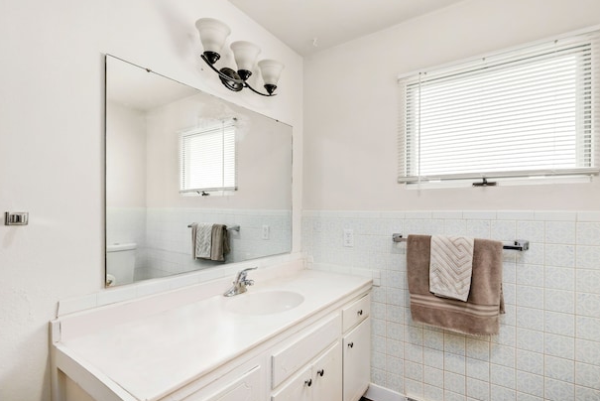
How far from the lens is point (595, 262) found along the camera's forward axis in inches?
54.5

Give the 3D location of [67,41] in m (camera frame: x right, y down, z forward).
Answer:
(-0.83, -0.57, 1.07)

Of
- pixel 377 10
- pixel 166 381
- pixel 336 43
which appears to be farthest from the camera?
pixel 336 43

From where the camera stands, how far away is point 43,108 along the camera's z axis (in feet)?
3.32

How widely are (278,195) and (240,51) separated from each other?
2.99ft

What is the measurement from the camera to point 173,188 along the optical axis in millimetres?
1430

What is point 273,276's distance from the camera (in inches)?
76.5

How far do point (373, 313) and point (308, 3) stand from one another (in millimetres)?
1908

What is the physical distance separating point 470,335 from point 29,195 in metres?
2.09

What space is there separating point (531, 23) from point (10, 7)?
219cm

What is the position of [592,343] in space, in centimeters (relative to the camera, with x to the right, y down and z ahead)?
(135, 66, 139)

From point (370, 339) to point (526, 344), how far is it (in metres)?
0.83

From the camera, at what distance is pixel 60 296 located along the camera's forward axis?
3.43ft

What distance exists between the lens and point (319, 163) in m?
2.21

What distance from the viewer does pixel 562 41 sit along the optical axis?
146cm

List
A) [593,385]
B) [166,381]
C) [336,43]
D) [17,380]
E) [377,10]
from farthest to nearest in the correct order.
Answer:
1. [336,43]
2. [377,10]
3. [593,385]
4. [17,380]
5. [166,381]

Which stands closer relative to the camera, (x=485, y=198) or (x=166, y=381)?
(x=166, y=381)

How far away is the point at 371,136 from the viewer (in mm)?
1990

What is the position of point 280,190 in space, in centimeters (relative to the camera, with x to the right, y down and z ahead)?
(-14, -7, 209)

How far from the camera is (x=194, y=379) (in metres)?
0.82

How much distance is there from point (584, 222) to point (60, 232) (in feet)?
7.19

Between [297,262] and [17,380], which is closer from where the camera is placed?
[17,380]

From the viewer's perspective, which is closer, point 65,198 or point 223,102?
point 65,198
